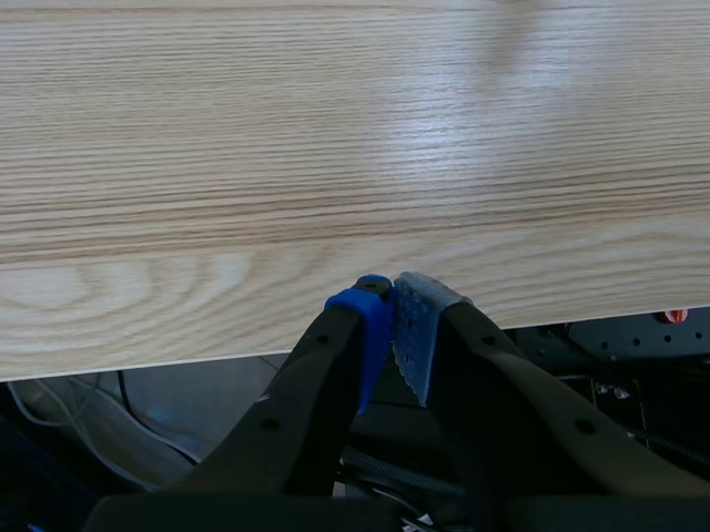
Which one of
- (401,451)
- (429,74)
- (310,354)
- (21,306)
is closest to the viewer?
(310,354)

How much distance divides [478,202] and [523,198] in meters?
0.017

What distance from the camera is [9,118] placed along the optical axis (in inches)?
5.68

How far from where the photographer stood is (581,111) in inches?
6.45

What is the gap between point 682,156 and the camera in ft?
0.543

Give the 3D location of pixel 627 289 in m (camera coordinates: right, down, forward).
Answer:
(0.098, 0.006, 0.158)

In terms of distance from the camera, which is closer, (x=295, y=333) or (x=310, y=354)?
(x=310, y=354)

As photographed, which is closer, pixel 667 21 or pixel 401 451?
pixel 667 21

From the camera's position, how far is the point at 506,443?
0.078 m

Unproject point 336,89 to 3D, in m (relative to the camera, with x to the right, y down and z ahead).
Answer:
(-0.008, -0.067, 0.156)

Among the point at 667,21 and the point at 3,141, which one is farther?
the point at 667,21

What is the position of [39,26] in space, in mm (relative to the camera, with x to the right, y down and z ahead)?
(-110, -86, 149)

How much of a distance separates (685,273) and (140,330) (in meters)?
0.194

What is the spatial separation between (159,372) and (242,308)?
2.565 ft

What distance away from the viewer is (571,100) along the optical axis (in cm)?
16.4

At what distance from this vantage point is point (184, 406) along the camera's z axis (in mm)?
823

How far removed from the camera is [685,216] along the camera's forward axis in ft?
0.535

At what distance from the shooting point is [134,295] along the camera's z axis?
0.465 ft

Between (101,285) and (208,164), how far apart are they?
0.053m

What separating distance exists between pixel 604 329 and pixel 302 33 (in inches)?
13.97

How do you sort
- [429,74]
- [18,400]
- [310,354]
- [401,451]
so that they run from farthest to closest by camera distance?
[18,400], [401,451], [429,74], [310,354]

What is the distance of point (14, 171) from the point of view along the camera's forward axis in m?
0.143

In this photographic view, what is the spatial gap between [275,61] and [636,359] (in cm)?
38.7
